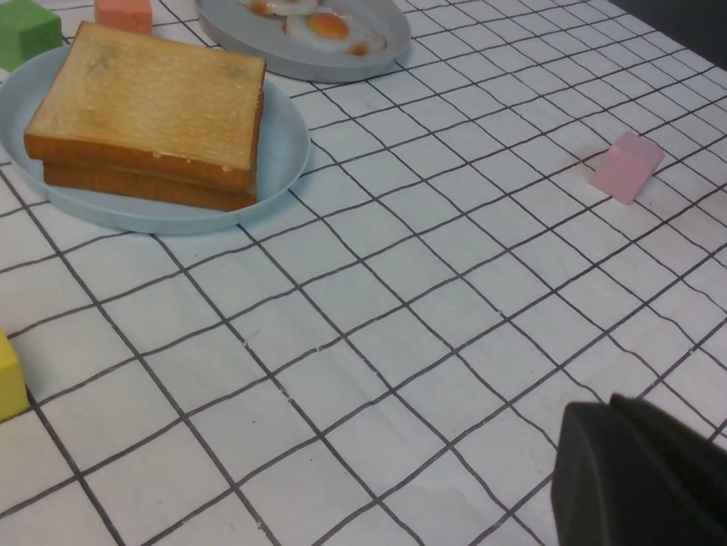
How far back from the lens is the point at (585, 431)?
Approx. 4.1 in.
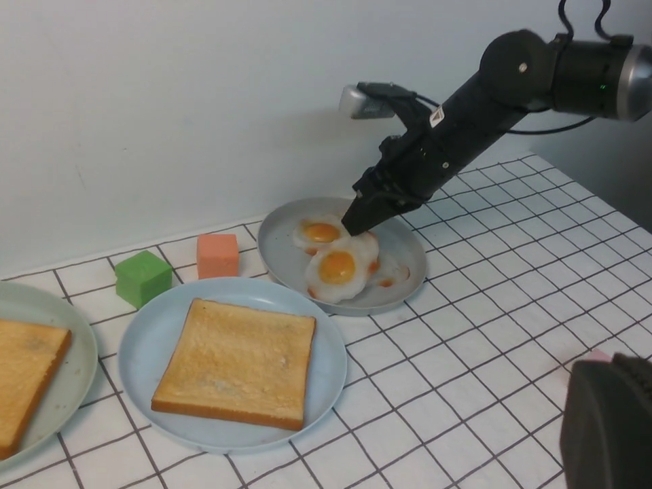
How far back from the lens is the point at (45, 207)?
Approx. 22.3 in.
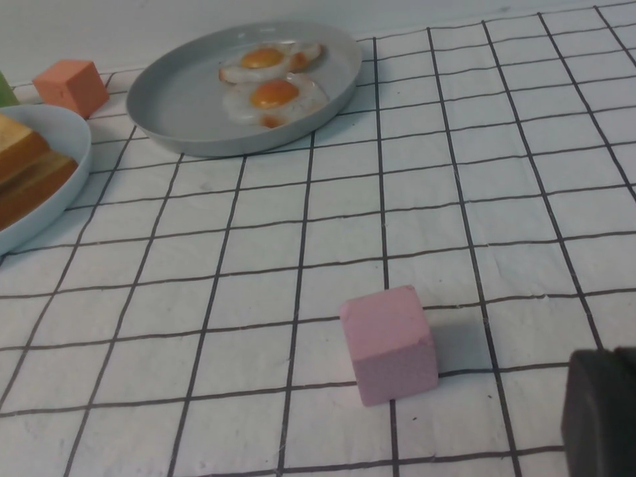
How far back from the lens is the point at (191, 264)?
Approx. 14.0 in.
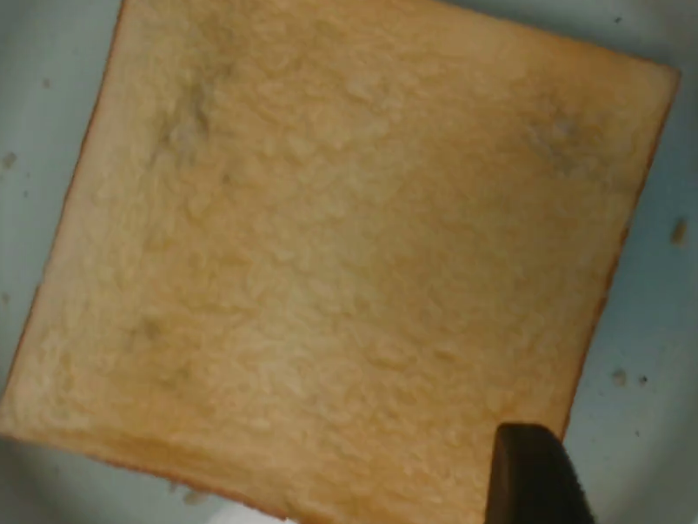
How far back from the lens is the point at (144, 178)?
Approx. 6.7 in.
